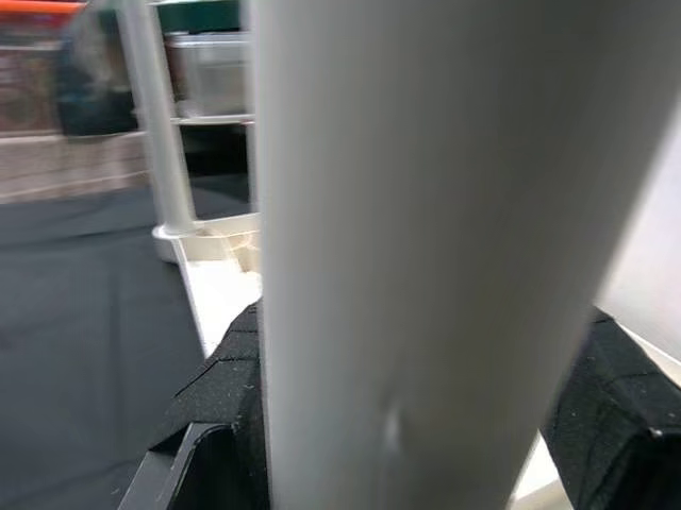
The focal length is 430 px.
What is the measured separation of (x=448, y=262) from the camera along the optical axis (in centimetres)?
5.0

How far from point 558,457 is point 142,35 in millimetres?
429

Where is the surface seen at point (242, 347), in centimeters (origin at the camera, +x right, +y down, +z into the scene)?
(-1.7, 1.7, 7.3)

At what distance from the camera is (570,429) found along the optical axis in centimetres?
7.0

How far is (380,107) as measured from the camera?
1.73 inches

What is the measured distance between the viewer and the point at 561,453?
0.239 ft

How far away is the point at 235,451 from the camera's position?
0.06m

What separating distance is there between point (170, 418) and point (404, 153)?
0.167ft

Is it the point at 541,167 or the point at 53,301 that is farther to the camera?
the point at 53,301

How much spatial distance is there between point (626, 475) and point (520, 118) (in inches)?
2.08

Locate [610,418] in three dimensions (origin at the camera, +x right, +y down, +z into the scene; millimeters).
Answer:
(39, 25, 62)

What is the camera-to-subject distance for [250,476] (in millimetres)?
64

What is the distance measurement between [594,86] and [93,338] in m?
0.39

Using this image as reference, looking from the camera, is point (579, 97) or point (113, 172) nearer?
point (579, 97)

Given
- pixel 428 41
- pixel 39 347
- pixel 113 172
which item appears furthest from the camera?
pixel 113 172

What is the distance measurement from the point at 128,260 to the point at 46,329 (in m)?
0.11

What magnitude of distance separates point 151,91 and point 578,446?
1.410 feet

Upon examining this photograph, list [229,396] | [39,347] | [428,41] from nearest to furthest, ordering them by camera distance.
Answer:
[428,41] < [229,396] < [39,347]

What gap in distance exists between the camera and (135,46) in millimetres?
378

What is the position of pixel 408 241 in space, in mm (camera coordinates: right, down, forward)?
(8, -1, 49)

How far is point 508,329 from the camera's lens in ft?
0.18

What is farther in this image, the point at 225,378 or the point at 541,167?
the point at 225,378

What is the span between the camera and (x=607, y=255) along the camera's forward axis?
6.3 centimetres
